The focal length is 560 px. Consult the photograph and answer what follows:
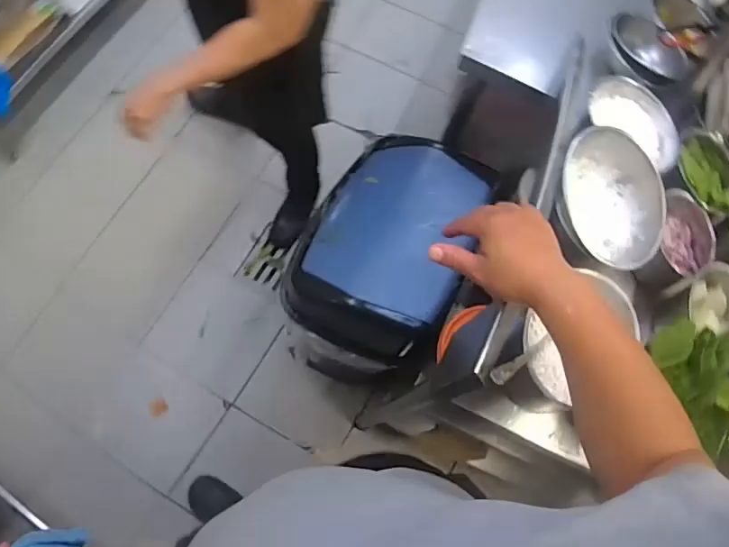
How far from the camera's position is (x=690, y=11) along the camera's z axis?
954 millimetres

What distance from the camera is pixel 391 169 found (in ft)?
3.460

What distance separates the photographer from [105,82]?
1672 millimetres

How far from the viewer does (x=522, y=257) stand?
514 mm

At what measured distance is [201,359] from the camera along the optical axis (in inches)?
58.83

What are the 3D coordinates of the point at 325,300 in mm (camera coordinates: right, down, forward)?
(-67, 46, 972)

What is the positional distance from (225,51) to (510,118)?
0.524 m

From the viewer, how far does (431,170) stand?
1.023m

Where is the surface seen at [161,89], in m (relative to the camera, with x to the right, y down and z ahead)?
(-0.310, -0.286, 0.788)

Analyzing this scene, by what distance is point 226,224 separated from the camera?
1622 mm

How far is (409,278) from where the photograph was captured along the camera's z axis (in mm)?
919

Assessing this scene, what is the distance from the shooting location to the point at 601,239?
2.335ft

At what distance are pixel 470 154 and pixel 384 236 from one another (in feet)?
0.889

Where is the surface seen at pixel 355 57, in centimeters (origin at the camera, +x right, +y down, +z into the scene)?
(-1.0, -76.9, 190.4)
